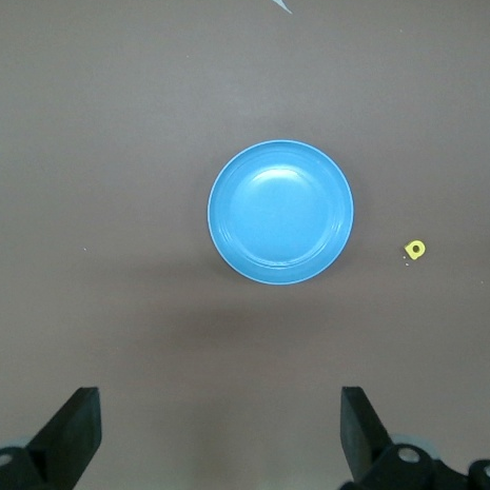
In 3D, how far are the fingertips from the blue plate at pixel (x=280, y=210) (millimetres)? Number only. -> 423
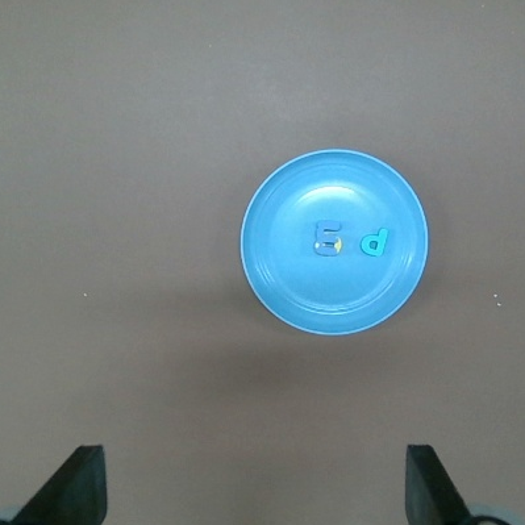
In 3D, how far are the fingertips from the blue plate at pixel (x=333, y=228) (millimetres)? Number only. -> 403
